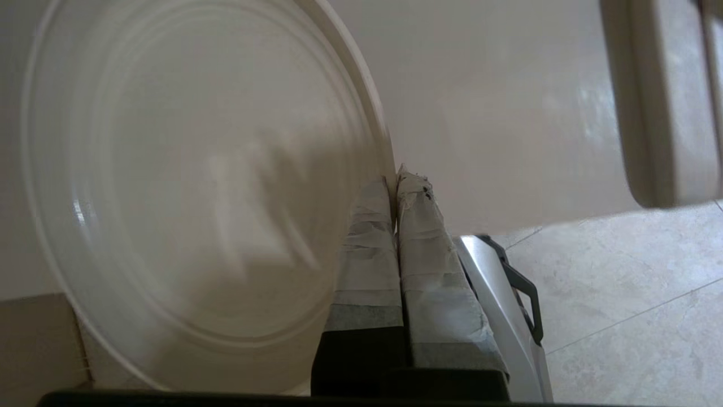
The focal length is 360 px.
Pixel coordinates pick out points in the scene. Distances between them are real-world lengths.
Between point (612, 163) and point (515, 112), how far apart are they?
5.6cm

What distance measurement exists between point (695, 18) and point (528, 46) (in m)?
0.07

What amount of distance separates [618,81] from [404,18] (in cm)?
11.7

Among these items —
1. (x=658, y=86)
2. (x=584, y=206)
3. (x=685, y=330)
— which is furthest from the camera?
(x=685, y=330)

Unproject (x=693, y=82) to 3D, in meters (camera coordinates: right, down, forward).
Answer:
(0.138, -0.052, 0.151)

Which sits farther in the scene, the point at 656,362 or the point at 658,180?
the point at 656,362

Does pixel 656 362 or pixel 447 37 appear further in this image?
pixel 656 362

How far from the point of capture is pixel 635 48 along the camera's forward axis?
0.17 metres

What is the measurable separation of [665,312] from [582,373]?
0.28 meters

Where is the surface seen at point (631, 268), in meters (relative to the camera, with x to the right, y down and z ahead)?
(0.725, 0.170, 0.975)

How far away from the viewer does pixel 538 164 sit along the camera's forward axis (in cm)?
19.9

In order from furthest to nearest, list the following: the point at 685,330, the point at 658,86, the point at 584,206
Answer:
the point at 685,330 > the point at 584,206 > the point at 658,86

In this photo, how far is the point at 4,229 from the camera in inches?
13.82

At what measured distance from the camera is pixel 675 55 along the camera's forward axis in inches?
5.95

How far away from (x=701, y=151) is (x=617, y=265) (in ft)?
3.32

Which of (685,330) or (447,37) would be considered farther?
(685,330)

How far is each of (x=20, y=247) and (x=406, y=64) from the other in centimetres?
40.6

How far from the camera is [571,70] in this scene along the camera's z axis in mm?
187

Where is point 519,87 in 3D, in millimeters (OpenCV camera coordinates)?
(84, -64, 195)

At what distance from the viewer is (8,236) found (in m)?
0.35

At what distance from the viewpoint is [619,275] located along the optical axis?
0.99 metres

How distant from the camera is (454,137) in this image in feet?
0.69

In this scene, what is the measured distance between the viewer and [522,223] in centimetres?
20.4
